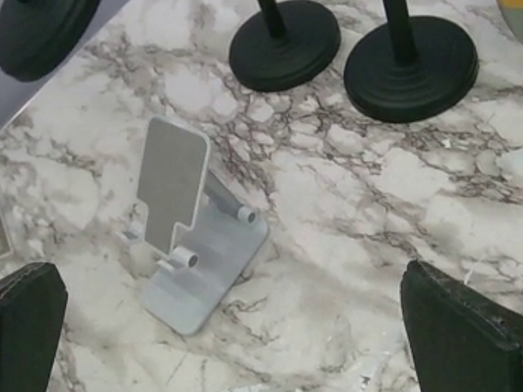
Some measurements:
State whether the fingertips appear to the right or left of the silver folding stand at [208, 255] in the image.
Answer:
Right.
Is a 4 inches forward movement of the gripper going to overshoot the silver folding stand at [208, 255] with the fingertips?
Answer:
No.
